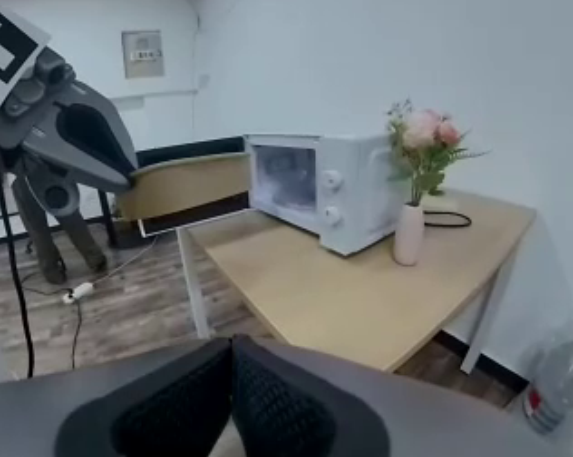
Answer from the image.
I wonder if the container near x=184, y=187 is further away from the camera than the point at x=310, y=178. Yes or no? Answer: no
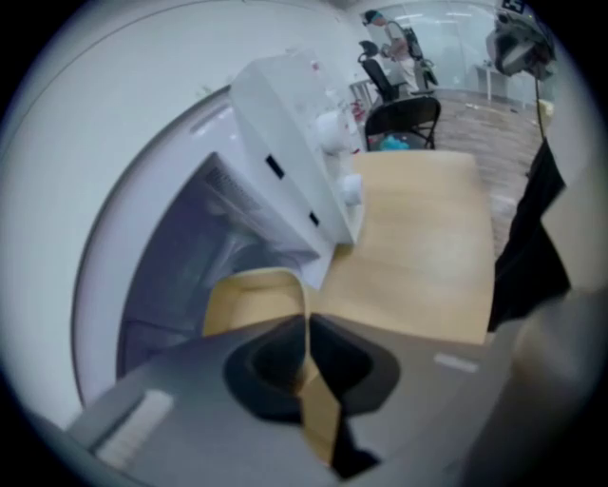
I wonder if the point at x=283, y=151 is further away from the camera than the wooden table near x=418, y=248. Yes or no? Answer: no
